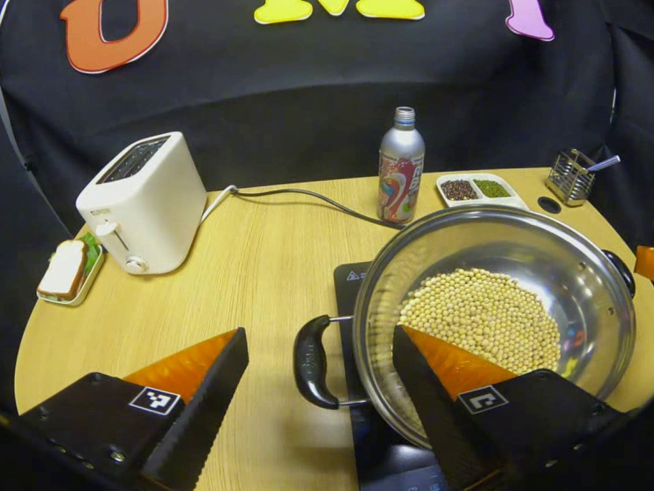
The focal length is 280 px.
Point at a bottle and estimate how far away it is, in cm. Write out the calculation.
Position in the image: (400, 167)
Edges: (379, 163), (422, 168)
Span in the image = sqrt((422 - 379)^2 + (168 - 163)^2) = 43 px
Actual span ≈ 5.7 cm
Distance from the camera = focal length * actual span / span in the image = 280 * 5.7 / 43 = 37.1 cm
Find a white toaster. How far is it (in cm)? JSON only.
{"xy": [144, 199], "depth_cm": 29.3}
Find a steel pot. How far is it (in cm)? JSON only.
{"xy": [513, 237], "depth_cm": 23.8}
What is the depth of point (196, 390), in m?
0.080
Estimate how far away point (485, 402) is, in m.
0.064
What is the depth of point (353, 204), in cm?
45.4
